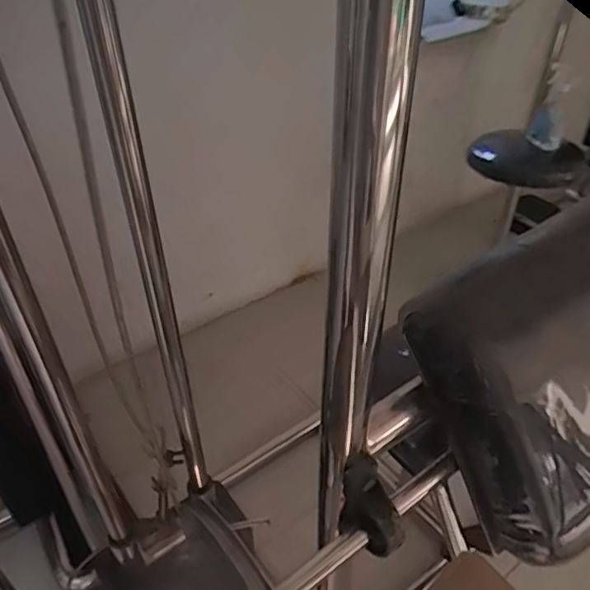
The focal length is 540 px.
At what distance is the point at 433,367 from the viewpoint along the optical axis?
0.607 m

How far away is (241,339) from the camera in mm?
2004

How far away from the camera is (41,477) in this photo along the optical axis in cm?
127.5

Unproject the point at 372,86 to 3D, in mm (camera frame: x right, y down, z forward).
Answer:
(48, -131, 341)

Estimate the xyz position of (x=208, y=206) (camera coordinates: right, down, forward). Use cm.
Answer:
(-22.8, -23.5, 144.3)

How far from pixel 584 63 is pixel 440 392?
202.6cm

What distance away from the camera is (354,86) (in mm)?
344

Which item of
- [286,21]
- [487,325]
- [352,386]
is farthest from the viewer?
[286,21]

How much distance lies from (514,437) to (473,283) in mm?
196

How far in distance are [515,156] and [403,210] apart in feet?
3.165

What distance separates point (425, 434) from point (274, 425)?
0.789 metres

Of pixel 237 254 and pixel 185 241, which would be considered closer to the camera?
pixel 185 241

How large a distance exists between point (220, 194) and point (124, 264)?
95.6 centimetres

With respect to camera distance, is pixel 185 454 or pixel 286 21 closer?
pixel 185 454

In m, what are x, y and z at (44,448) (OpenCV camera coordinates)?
(-0.571, 0.351, 1.241)

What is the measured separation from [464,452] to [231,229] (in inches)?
43.92

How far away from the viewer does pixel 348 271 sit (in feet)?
1.433

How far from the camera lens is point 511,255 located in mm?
716

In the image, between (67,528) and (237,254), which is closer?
(67,528)

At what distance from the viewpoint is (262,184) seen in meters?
1.561

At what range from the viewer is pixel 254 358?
193.7 centimetres

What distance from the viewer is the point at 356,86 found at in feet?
1.131

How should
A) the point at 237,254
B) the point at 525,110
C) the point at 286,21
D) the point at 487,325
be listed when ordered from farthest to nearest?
the point at 525,110
the point at 237,254
the point at 286,21
the point at 487,325
